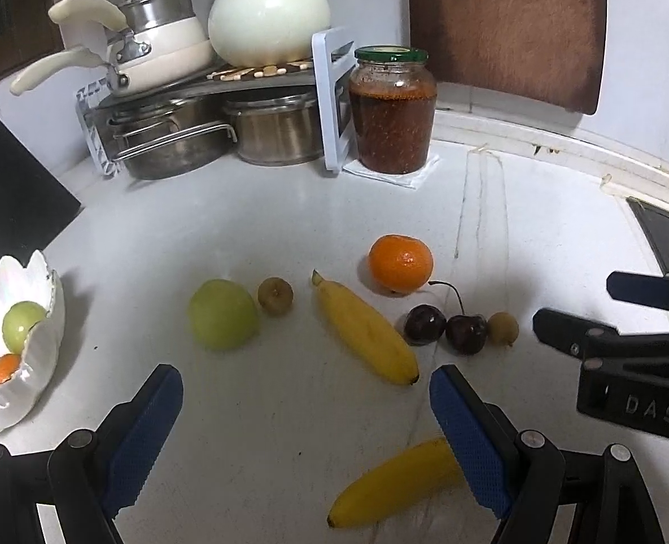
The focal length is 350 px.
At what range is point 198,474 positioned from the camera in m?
0.163

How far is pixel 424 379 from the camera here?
0.675 feet

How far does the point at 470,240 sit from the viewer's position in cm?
30.3

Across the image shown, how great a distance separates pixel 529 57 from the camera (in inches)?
12.91

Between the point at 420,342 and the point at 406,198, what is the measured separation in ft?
0.628

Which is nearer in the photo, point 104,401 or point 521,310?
point 104,401

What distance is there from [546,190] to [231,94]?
0.414m

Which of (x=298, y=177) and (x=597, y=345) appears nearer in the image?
(x=597, y=345)

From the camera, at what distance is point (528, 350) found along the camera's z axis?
0.699ft

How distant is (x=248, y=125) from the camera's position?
396 millimetres

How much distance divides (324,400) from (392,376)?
0.043 metres

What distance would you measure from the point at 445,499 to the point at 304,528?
7.5 centimetres

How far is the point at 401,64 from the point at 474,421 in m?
0.342

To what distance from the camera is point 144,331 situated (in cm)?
24.3

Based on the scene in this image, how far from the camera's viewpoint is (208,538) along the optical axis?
0.135m

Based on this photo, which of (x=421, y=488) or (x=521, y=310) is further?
(x=521, y=310)

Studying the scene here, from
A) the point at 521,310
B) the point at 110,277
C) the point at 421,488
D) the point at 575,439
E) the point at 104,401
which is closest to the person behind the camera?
the point at 421,488

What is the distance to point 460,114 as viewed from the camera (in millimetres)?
446

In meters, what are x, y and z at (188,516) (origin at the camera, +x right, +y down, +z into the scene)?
(-0.077, 0.135, 0.143)

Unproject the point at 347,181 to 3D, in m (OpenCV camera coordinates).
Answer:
(0.016, -0.104, 0.393)

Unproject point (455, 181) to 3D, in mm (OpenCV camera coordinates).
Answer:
(144, -106, 384)

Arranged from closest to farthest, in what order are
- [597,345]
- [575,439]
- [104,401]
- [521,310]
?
[597,345] < [575,439] < [104,401] < [521,310]

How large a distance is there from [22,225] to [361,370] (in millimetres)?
438
